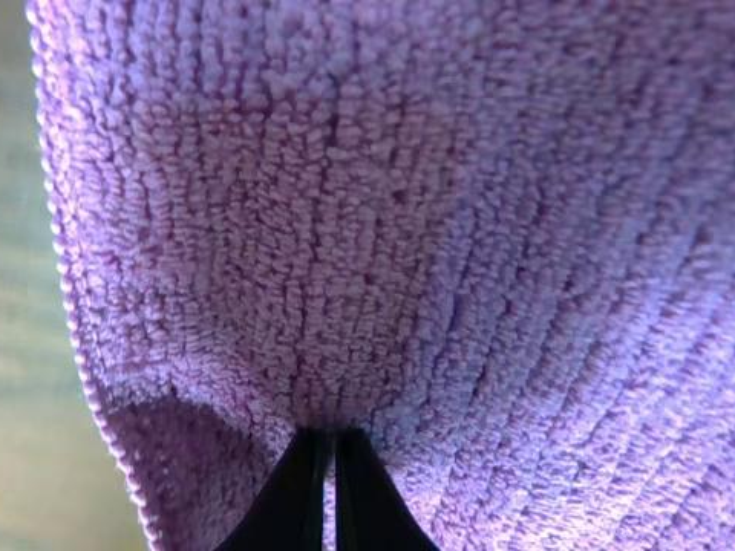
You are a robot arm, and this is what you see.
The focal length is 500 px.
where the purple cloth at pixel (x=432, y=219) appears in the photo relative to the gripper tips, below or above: above
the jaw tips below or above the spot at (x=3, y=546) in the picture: above
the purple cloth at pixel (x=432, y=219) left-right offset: right 15 mm
